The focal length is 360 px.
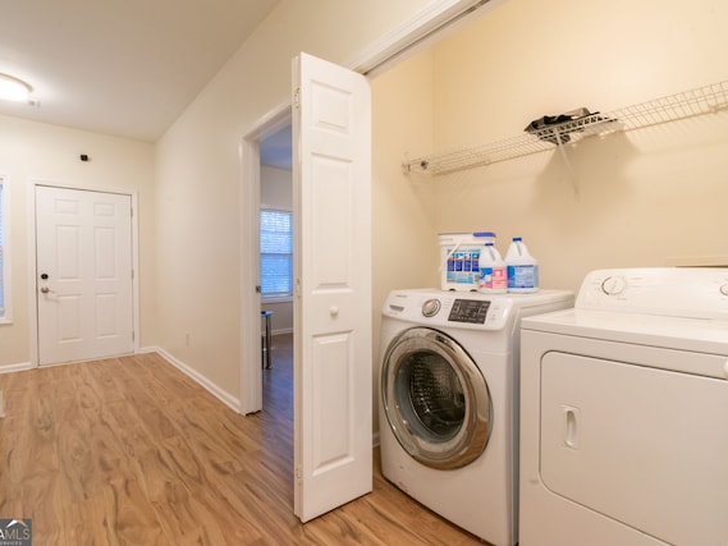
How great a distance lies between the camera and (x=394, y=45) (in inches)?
60.5

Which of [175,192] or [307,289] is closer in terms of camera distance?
[307,289]

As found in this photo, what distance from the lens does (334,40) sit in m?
1.87

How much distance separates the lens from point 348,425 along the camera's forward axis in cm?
167

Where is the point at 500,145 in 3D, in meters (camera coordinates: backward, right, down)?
(-2.11, 0.80, -0.75)

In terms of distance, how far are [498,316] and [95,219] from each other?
4728 millimetres

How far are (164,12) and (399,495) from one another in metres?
3.14

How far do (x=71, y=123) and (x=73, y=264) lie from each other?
157cm

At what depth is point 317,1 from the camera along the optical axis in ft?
6.46

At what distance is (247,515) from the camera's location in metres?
1.58

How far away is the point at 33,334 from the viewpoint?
384 cm

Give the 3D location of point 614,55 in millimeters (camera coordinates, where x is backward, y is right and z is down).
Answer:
(-1700, 1172, -1019)

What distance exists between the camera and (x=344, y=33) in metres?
1.81

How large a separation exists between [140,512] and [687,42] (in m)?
3.10

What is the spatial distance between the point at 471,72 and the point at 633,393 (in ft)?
6.71

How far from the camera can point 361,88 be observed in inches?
67.0

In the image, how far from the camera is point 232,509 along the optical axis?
1620 mm

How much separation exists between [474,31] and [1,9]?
2.97 metres

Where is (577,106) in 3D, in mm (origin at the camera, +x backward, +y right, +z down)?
(-1835, 1079, -842)

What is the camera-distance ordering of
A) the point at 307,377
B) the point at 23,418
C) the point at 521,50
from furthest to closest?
1. the point at 23,418
2. the point at 521,50
3. the point at 307,377

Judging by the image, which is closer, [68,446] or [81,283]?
[68,446]

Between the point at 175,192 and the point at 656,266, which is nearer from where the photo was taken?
the point at 656,266

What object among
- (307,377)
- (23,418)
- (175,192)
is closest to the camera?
(307,377)
